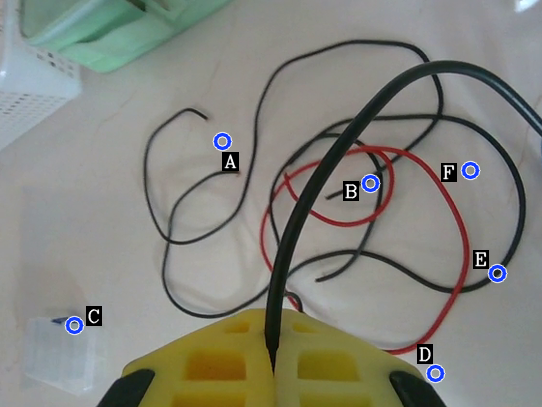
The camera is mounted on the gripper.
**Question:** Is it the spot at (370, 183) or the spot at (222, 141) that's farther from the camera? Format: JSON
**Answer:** {"value": "spot at (222, 141)"}

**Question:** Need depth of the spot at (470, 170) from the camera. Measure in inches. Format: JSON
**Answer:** {"value_in": 8.9}

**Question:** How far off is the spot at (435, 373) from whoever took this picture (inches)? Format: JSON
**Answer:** {"value_in": 8.9}

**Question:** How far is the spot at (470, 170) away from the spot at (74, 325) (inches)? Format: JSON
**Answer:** {"value_in": 16.5}

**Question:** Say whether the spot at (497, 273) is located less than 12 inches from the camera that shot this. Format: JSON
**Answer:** {"value": true}

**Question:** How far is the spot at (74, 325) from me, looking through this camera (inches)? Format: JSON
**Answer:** {"value_in": 16.5}

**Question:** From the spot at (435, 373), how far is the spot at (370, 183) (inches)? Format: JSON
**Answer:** {"value_in": 4.8}

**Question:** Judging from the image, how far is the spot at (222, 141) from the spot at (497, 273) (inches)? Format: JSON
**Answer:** {"value_in": 9.1}

